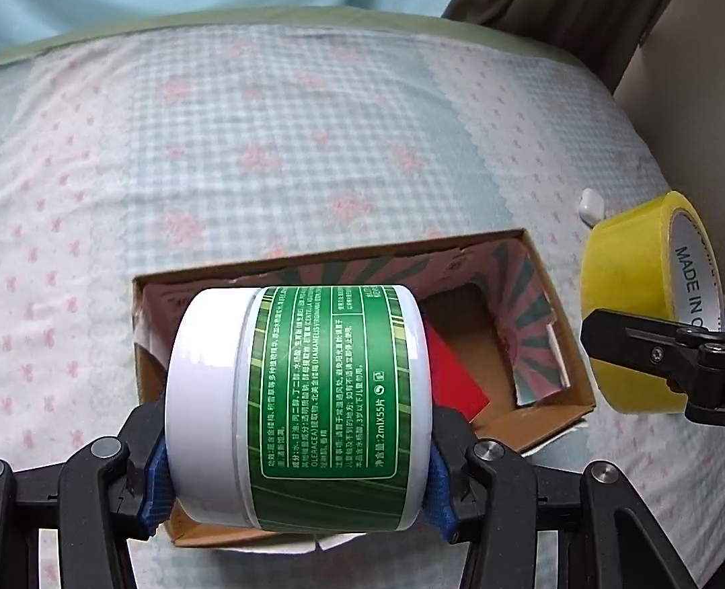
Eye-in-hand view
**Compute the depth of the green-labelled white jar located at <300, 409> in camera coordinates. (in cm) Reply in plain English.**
Seen from the camera, the green-labelled white jar located at <300, 409> lies at a depth of 8.2 cm.

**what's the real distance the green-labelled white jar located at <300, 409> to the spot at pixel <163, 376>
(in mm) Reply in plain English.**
The distance of the green-labelled white jar located at <300, 409> from the spot at pixel <163, 376> is about 208 mm.

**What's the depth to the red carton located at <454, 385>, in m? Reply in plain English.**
In camera coordinates, the red carton located at <454, 385> has a depth of 0.326 m.

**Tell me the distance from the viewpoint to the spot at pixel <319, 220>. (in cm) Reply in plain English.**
The spot at pixel <319, 220> appears at a camera distance of 40.1 cm.

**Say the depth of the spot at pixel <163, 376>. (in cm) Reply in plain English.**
Measured from the camera, the spot at pixel <163, 376> is 24.9 cm away.

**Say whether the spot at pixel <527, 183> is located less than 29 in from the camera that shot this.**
Yes.

